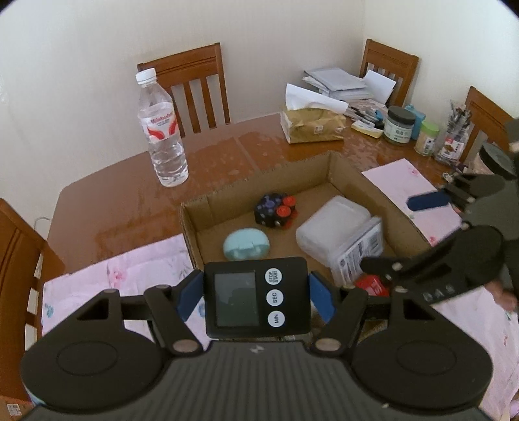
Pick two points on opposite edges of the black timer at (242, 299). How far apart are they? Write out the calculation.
Actual size: about 6.3 cm
Opposite edges: (205, 302), (309, 295)
Size in pixels = sqrt((309 - 205)^2 + (302 - 295)^2) = 104 px
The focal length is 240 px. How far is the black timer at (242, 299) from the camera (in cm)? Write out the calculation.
Depth = focal length * actual size / size in pixels = 240 * 6.3 / 104 = 14.5 cm
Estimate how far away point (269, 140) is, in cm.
51.4
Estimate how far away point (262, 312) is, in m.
0.135
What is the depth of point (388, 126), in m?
0.476
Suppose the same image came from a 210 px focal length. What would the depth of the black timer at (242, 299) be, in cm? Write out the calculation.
Depth = focal length * actual size / size in pixels = 210 * 6.3 / 104 = 12.7 cm
